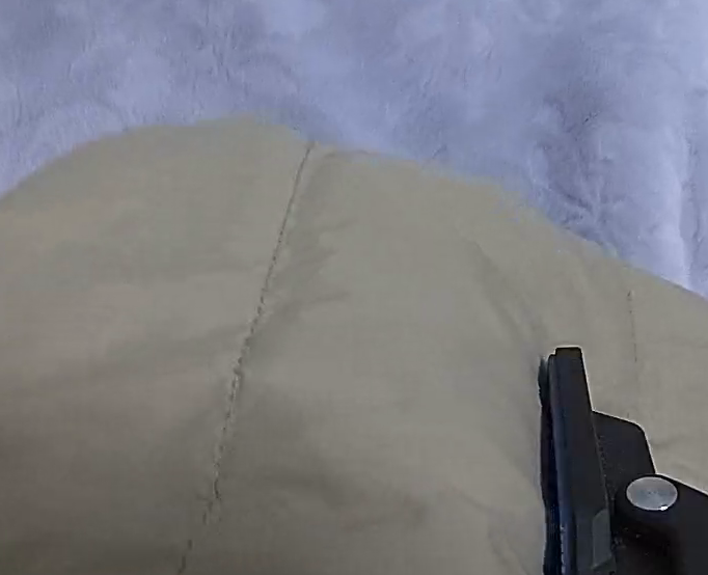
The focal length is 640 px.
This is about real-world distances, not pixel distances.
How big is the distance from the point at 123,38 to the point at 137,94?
2.7 cm

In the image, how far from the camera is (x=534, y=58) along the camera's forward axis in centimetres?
24.6

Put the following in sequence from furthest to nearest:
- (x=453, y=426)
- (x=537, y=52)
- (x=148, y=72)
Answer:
(x=537, y=52) → (x=148, y=72) → (x=453, y=426)

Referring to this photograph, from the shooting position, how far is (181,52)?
0.221 meters

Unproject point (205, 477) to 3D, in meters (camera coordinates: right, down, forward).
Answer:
(-0.025, 0.031, 0.099)

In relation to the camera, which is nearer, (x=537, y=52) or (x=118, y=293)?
(x=118, y=293)

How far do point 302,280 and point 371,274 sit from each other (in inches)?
0.50

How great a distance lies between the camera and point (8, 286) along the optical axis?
0.122 meters

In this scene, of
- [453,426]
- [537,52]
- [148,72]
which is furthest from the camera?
[537,52]

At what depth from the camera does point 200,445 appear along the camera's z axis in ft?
0.333

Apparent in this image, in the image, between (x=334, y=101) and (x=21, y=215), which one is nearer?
(x=21, y=215)

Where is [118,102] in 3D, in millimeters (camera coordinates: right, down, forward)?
(-85, -60, 209)

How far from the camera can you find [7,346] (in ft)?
0.371

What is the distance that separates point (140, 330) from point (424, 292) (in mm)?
53

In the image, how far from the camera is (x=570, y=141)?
23.2 centimetres

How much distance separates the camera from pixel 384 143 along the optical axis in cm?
22.2

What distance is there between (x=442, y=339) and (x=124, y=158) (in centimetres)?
8.2

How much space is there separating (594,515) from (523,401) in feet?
0.100

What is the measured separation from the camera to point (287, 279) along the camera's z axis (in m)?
0.118

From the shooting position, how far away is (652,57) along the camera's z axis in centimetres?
25.6

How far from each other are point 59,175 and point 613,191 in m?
0.188

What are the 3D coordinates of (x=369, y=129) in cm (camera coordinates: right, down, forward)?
(0.4, -5.6, 22.4)
